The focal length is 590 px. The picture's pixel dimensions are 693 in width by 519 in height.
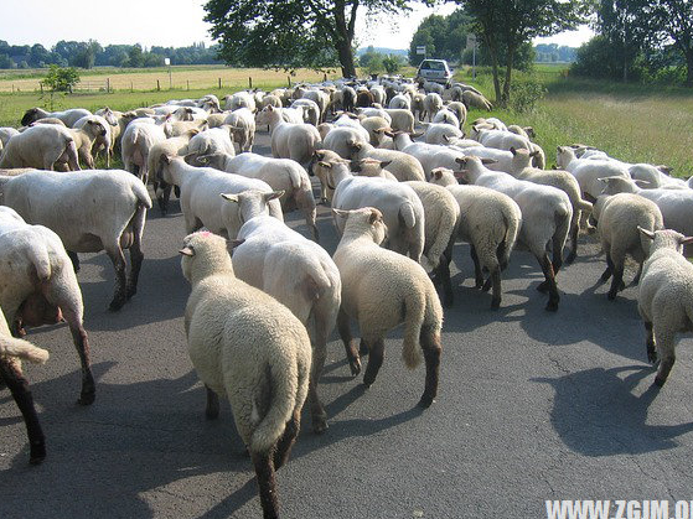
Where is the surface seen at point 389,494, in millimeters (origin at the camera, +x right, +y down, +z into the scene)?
(295, 1597, 4054)

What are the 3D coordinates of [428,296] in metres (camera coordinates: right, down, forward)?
(0.68, 0.31, 4.93)

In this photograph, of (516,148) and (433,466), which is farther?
(516,148)

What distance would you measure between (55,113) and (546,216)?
44.9 feet

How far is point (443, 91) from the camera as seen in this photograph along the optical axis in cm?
2699

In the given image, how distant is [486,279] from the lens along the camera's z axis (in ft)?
26.9

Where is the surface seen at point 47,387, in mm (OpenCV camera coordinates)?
(-2705, 1155, 5409)

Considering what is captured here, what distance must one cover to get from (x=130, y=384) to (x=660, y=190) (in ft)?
23.2

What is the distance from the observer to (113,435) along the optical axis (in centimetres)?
469

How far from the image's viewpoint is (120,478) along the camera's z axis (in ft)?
13.7

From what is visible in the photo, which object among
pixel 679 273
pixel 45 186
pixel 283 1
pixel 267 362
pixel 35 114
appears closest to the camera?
pixel 267 362

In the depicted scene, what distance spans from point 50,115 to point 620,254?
45.7ft

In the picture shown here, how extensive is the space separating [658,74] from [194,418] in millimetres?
60799

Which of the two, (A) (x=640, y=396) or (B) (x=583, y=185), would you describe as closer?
(A) (x=640, y=396)

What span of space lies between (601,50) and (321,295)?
59.4 meters

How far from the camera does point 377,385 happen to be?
547 centimetres

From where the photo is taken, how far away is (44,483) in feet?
13.6

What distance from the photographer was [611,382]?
562 centimetres

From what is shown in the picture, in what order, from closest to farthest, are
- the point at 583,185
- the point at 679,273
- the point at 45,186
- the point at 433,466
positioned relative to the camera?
the point at 433,466
the point at 679,273
the point at 45,186
the point at 583,185

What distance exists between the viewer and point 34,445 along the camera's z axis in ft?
14.2

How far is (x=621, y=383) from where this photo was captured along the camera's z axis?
5593 millimetres

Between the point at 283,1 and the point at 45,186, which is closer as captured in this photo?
the point at 45,186

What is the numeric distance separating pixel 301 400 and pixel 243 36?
35868 millimetres
